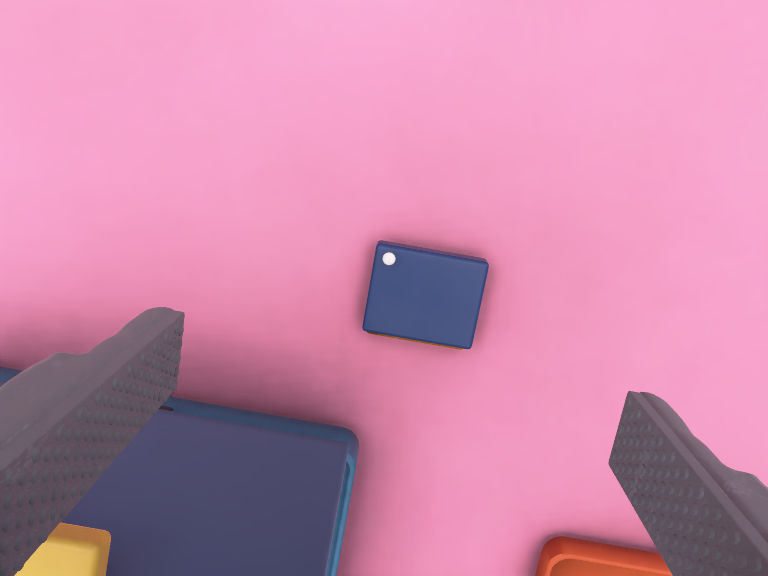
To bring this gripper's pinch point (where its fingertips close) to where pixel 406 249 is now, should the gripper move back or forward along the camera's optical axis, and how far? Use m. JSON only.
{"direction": "forward", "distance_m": 0.124}

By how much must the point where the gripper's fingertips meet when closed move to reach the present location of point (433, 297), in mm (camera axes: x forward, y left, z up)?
(128, -19, 25)

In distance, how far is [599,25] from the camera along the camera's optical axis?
31.7cm

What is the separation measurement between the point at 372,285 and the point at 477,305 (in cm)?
5.1

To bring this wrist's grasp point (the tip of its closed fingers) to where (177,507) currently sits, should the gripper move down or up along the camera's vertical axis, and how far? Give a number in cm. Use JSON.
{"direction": "down", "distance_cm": 4.3}

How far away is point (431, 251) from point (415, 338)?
1.68 inches

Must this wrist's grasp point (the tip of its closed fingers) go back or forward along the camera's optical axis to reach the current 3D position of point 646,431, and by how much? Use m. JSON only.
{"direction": "back", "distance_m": 0.021}

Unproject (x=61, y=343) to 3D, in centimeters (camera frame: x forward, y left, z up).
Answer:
(36.1, 16.5, -2.8)

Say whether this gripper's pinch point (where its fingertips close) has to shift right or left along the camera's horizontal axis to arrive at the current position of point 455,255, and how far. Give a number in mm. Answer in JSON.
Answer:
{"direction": "right", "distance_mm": 29}

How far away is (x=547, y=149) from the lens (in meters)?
0.330

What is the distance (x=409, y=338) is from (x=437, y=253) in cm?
4.3

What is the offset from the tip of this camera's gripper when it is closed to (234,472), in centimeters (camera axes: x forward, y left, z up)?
(6.6, 6.2, -4.2)

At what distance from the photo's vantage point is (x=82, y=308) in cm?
35.7

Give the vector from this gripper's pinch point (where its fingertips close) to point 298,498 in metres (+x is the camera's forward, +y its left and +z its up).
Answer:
(0.053, 0.036, -0.048)

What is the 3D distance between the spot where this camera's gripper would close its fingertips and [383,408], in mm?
161

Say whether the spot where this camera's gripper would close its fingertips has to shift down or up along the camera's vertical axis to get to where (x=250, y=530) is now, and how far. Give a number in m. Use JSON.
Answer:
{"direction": "down", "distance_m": 0.049}

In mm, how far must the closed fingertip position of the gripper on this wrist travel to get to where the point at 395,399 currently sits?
159

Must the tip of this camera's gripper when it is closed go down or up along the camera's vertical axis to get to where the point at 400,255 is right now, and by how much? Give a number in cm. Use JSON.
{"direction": "up", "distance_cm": 4.5}

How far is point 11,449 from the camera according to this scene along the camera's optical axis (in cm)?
11.7

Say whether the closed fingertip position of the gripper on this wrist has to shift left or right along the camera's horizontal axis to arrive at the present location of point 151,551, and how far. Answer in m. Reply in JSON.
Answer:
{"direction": "left", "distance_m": 0.072}
